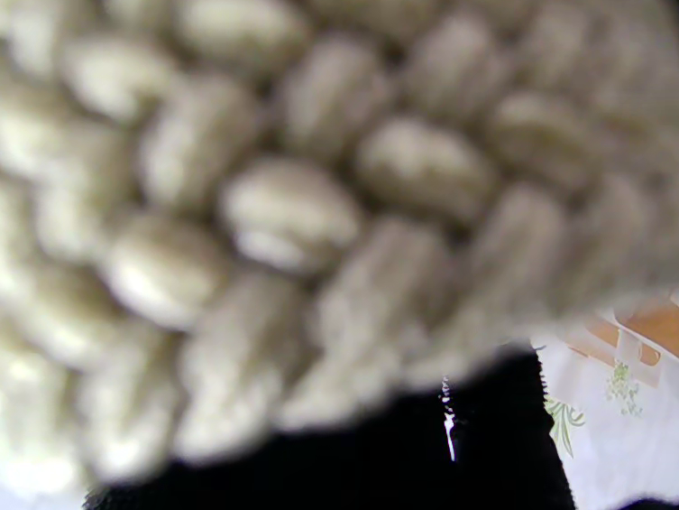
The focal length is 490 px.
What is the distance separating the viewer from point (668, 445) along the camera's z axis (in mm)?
576

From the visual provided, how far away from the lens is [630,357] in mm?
538

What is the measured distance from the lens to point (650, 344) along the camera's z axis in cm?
55.3

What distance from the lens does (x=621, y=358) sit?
1.744 feet

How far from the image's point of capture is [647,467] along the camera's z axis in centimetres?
55.9

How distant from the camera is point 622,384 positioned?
1.748ft

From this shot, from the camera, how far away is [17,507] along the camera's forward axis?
0.337 m
